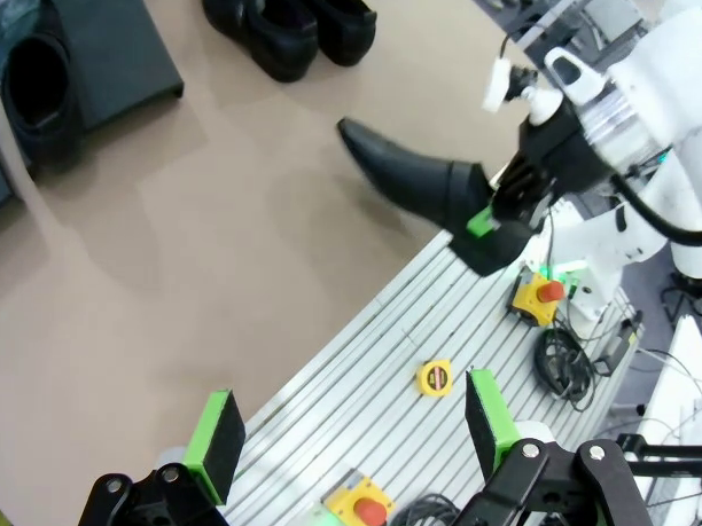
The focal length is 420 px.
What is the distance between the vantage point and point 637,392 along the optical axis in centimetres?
178.3

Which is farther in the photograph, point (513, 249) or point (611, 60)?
point (611, 60)

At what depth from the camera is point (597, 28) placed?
8.564ft

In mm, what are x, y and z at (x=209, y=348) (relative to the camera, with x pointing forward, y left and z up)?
(436, 157, -95)

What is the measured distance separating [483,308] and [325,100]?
45.9cm

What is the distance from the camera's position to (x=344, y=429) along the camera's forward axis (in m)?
0.60

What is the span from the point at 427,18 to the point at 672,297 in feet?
8.69

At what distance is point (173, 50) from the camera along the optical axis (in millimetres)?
509

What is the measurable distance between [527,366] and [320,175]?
0.54 meters

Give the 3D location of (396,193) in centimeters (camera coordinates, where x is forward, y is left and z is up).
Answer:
(48.2, -5.3, 8.2)

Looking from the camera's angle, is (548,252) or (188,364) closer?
(188,364)

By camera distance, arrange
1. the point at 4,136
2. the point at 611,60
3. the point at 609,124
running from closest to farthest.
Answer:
the point at 609,124 → the point at 4,136 → the point at 611,60

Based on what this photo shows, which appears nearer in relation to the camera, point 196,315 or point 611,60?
point 196,315

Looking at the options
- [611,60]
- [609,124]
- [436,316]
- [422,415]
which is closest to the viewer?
[609,124]

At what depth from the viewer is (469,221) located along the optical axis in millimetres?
463

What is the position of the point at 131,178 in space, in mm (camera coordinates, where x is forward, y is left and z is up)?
(450, 265, 104)

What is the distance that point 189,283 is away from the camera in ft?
1.47

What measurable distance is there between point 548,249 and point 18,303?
911mm

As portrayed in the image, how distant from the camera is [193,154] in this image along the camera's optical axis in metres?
0.48

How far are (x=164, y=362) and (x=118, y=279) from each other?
0.11 metres

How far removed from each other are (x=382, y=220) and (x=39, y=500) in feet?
1.84

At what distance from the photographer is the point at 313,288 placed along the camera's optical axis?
497mm

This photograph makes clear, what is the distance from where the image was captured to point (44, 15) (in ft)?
0.98
